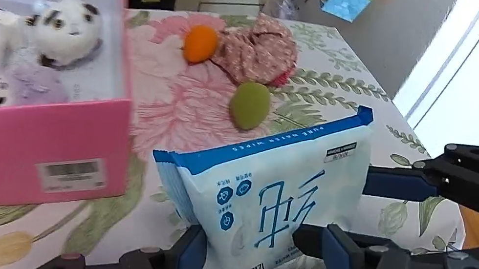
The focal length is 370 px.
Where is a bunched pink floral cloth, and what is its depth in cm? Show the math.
Pixel: (258, 51)
Opposite edges: (217, 47), (297, 52)
Span in pixels = √((297 - 217)² + (52 - 47)²) = 80 px
Real span ≈ 9.6 cm
Depth = focal length · real span / span in pixels = 370 · 9.6 / 80 = 44.4 cm
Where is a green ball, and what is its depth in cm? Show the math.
Pixel: (251, 103)
Opposite edges: (238, 128), (260, 84)
Span in pixels = √((260 - 238)² + (128 - 84)²) = 49 px
Real span ≈ 5.1 cm
Depth = focal length · real span / span in pixels = 370 · 5.1 / 49 = 38.5 cm
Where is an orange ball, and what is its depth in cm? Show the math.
Pixel: (200, 42)
Opposite edges: (183, 44), (218, 44)
Span in pixels = 218 - 183 = 35 px
Real span ≈ 4.1 cm
Depth = focal length · real span / span in pixels = 370 · 4.1 / 35 = 43.3 cm
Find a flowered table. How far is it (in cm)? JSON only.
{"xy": [63, 232], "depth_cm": 24.7}
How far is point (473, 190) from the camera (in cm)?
17.2
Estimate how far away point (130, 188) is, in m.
0.292
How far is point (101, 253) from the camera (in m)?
0.247
